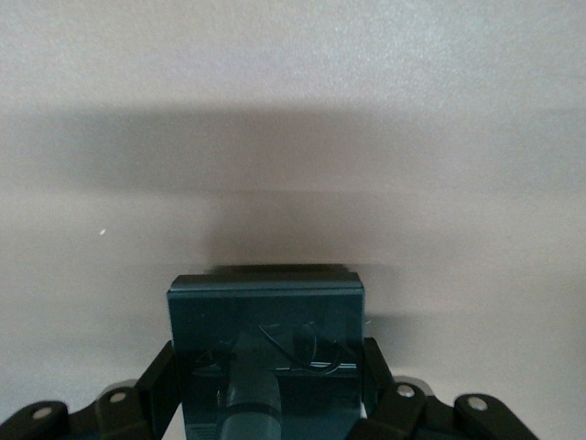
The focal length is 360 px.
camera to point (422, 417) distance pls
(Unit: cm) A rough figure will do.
Point (422, 417) sits 10 centimetres from the camera.
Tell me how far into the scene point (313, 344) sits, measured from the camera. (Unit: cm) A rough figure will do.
The photo places point (313, 344) at a depth of 13 centimetres.
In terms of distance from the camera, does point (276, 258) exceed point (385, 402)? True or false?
true
